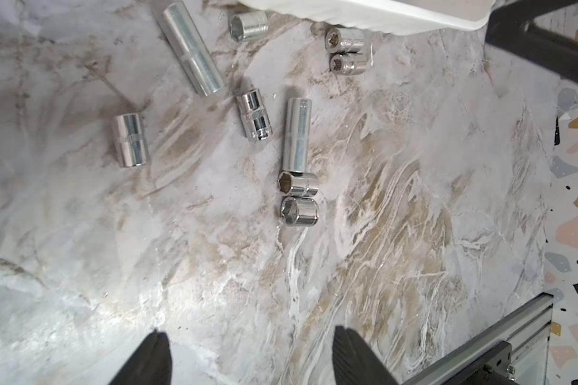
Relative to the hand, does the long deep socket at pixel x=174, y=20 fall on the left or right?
Left

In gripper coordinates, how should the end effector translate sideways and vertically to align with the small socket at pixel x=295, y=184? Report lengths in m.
Right: 0.028 m, down: 0.021 m

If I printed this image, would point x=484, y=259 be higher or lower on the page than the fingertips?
Higher

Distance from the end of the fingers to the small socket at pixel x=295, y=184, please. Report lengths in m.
About 0.131 m

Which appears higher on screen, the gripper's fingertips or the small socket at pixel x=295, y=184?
The small socket at pixel x=295, y=184

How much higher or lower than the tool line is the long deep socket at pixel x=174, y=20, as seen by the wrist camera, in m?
Up: 0.076 m

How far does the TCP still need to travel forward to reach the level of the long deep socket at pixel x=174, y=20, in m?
About 0.118 m

